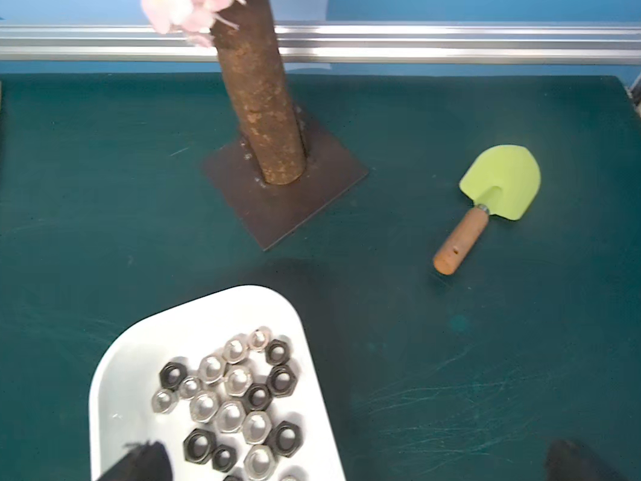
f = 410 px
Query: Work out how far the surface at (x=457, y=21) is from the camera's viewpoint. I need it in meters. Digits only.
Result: 0.501
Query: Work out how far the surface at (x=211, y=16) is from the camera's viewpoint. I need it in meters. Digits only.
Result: 0.252
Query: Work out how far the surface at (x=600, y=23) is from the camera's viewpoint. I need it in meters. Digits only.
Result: 0.473
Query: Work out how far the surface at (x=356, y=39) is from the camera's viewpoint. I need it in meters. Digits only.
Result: 0.488
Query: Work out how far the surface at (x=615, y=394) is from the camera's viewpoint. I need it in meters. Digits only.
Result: 0.347
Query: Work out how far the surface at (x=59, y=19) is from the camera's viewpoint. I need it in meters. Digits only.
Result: 0.512
